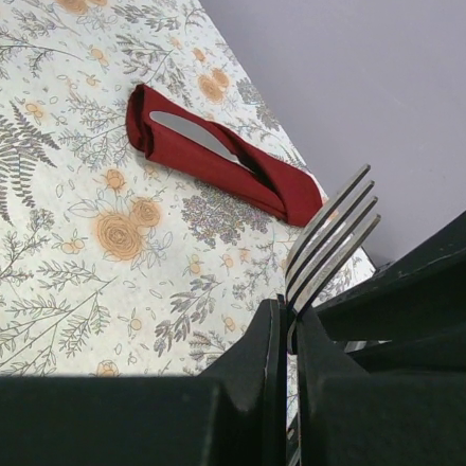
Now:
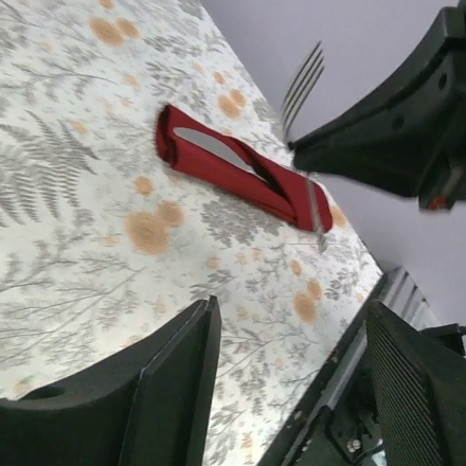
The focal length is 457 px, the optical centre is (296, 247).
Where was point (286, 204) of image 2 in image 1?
[275, 198]
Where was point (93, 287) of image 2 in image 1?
[54, 304]
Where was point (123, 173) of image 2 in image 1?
[90, 164]
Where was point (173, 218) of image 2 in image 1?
[149, 217]
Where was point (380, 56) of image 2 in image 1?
[376, 35]
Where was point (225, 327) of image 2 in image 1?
[210, 342]
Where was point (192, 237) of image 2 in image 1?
[171, 239]
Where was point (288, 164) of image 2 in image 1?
[276, 152]
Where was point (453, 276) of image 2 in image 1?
hidden
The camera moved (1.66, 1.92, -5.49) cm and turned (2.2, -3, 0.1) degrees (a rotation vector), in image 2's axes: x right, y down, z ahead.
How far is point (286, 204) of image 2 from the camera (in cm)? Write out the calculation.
Same point in image 1: (275, 198)
Lens distortion: small
Without the rotation = (275, 198) rotated by (-2.2, 3, -0.1) degrees = (299, 216)
Shift in x = 299 − 286 = 13 px
Pixels from centre = 299 − 296 = 3 px
Depth = (focal length × move right − pixels from centre × move ahead) / shift = (457 × 1.66 − 3 × (-5.49)) / 13 = (758.62 − (-16.47)) / 13 = 775.09 / 13 = 59.6 cm
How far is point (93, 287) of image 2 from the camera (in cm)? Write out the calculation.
Same point in image 1: (54, 304)
Lens distortion: small
Without the rotation = (54, 304) rotated by (-2.2, 3, -0.1) degrees = (83, 321)
Shift in y = 321 − 287 = 34 px
Pixels from centre = 321 − 247 = 74 px
Depth = (focal length × move down − pixels from centre × move ahead) / shift = (457 × 1.92 − 74 × (-5.49)) / 34 = (877.44 − (-406.26)) / 34 = 1283.7 / 34 = 37.8 cm
